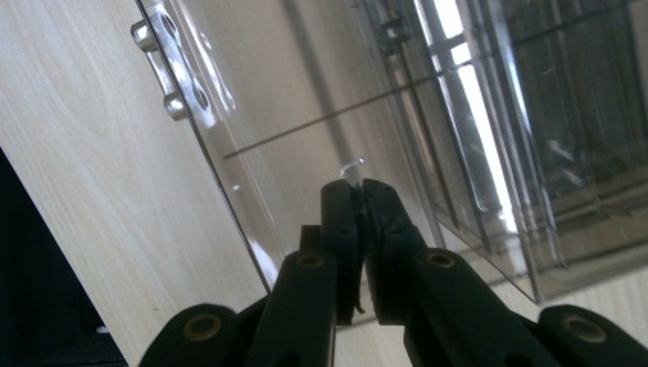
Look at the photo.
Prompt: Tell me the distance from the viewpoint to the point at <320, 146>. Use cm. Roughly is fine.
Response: ~21 centimeters

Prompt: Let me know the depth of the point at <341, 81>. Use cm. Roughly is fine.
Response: ~20 centimeters

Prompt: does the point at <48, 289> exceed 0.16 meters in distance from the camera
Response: yes

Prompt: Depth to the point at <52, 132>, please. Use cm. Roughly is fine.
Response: ~20 centimeters

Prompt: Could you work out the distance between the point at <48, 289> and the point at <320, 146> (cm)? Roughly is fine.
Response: ~31 centimeters

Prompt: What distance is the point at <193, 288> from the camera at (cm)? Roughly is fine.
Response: ~23 centimeters

